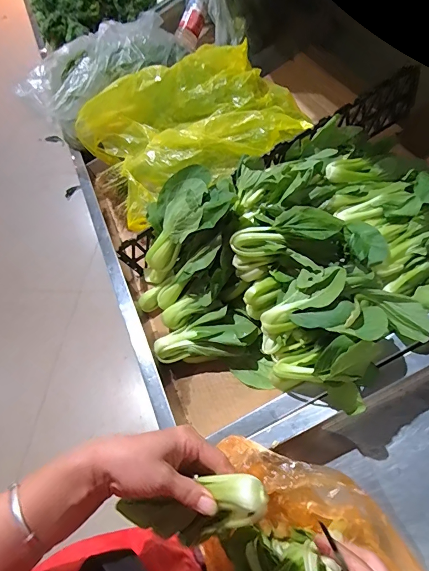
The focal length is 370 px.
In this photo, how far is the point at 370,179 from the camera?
1.904 ft

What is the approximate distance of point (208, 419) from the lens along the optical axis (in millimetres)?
569

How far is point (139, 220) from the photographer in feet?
2.317

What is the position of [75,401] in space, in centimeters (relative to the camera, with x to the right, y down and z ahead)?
(-53.0, 44.2, 139.6)

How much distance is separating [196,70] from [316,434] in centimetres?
66.0

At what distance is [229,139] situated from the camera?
0.655m

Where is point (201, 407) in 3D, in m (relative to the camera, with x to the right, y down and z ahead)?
(-0.021, 0.195, 0.586)

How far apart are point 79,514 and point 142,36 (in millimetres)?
873

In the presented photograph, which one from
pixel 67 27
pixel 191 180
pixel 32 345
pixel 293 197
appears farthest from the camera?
pixel 32 345

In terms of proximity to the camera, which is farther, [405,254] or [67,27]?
[67,27]

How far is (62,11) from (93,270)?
0.917 metres

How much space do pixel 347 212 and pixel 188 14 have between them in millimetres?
749

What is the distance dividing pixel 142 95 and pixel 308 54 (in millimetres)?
383

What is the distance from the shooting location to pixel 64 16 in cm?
103.3

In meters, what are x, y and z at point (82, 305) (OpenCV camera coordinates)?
(-0.557, 0.085, 1.540)

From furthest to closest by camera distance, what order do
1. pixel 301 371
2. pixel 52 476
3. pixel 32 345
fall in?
pixel 32 345, pixel 301 371, pixel 52 476

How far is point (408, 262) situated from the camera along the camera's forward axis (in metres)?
0.512

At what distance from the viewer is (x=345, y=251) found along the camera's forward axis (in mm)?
530

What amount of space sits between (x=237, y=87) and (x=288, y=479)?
0.651 meters

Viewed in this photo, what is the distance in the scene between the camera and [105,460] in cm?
31.5

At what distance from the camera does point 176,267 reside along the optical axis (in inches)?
25.54

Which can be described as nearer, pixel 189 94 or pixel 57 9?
pixel 189 94
